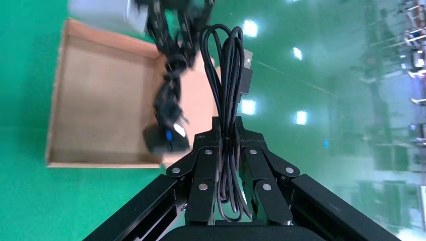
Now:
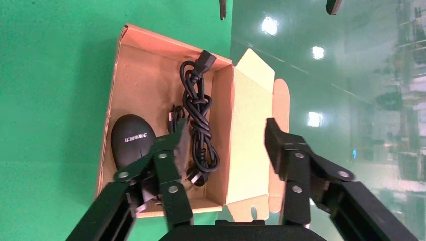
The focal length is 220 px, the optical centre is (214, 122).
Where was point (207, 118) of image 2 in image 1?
[151, 98]
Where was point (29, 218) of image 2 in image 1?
out of view
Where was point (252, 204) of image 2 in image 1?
hidden
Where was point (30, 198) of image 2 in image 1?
out of view
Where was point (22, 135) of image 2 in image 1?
out of view
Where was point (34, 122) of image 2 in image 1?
out of view
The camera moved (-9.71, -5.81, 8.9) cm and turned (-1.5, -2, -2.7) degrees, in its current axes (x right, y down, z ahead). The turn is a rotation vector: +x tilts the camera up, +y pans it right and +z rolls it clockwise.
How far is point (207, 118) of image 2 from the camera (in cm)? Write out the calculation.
Same point in image 1: (151, 98)
Lens distortion: small
Corrected for the turn = (151, 98) rotated by (1.5, 2, 2.7) degrees = (160, 90)
Shift in x = 160 - 207 = -47 px
Pixels from centre = 160 - 214 = -54 px
Depth = (focal length × move right - pixels from centre × move ahead) / shift = (220 × (-9.71) - (-54) × 8.9) / (-47) = (-2136.2 - (-480.6)) / (-47) = -1655.6 / (-47) = 35.2 cm
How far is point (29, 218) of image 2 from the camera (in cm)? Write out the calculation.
Same point in image 1: out of view, so can't triangulate
Depth by eye ≈ 23.5 cm
